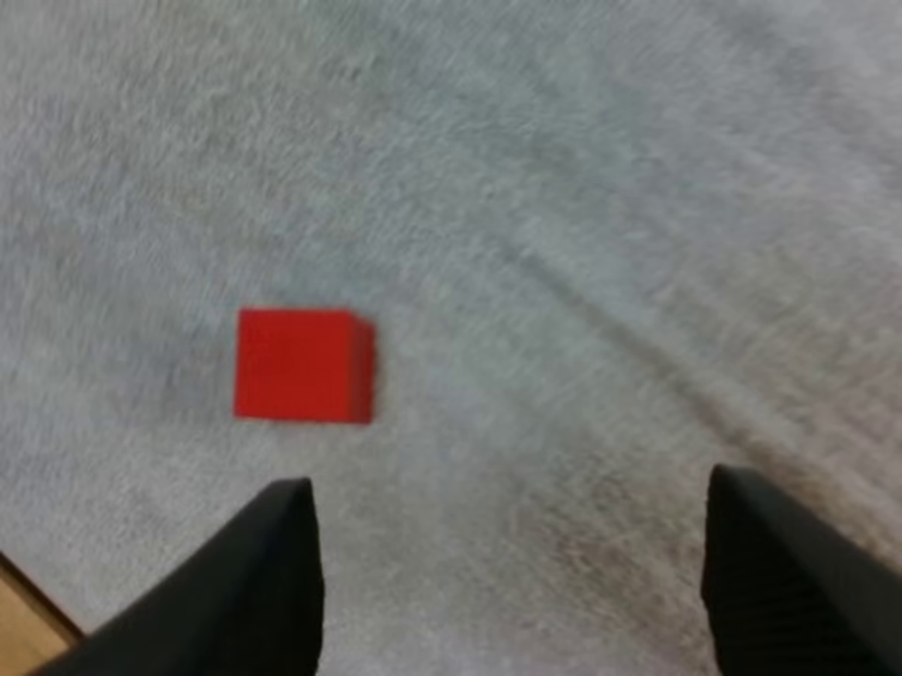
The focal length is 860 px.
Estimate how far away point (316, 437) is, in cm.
32.5
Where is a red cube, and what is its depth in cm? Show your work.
Pixel: (305, 359)
Edge pixels: (238, 360), (373, 368)
Span in the image = sqrt((373 - 238)^2 + (368 - 360)^2) = 135 px
Real span ≈ 4.9 cm
Depth = focal length * real span / span in the image = 860 * 4.9 / 135 = 31.2 cm
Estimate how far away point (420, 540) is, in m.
0.316
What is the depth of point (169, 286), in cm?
34.2
